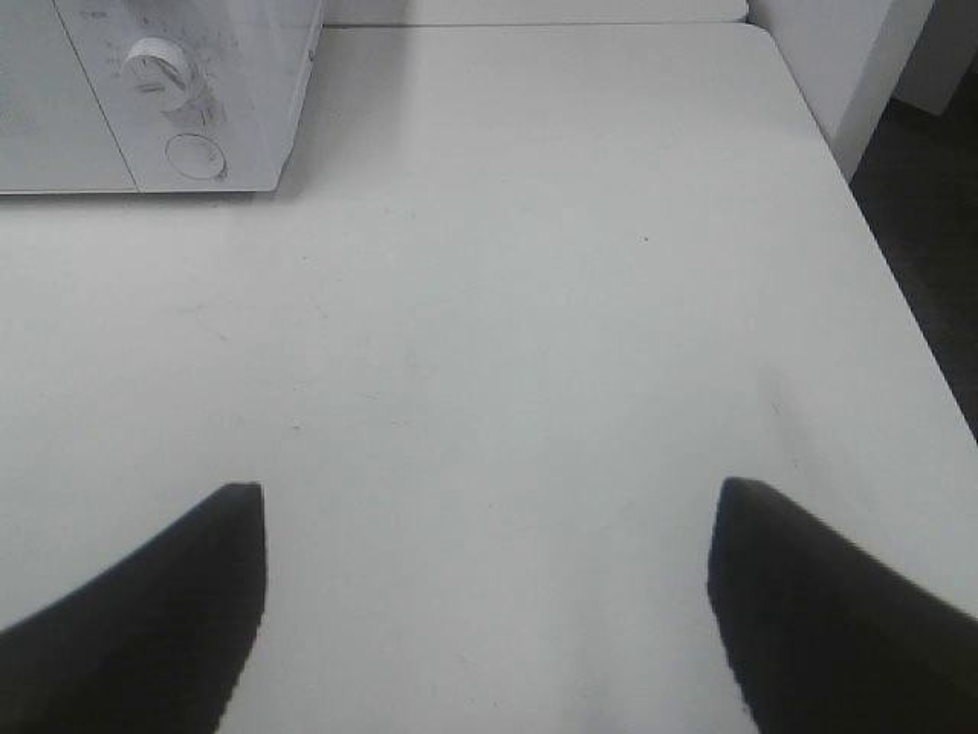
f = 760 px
What lateral offset do the fingertips have to make up to be aligned with the round button at column 194, row 156? Report lengths in cm.
The side-to-side move that centers the gripper on the round button at column 194, row 156 is 18.0 cm left.
Robot, is the microwave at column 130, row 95 under 100 cm from your finger tips?
Yes.
Tell me the distance between the camera and the round button at column 194, row 156. Report lengths in cm.
Looking through the camera, the round button at column 194, row 156 is about 49.2 cm away.
